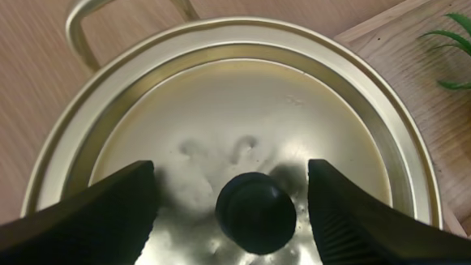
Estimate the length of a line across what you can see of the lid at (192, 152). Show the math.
Real size ≈ 16.6 cm
Edge pixels: (40, 154), (426, 151)
Size in the image = √((426 − 40)² + (154 − 151)²) = 386 px
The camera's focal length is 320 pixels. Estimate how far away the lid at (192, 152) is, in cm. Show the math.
Depth = focal length × real size ÷ size in the image = 320 × 16.6 ÷ 386 = 13.8 cm
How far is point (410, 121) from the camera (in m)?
0.15
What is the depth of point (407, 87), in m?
0.23
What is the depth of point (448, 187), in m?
0.22
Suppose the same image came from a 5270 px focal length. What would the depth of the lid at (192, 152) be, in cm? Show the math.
Depth = focal length × real size ÷ size in the image = 5270 × 16.6 ÷ 386 = 226.6 cm
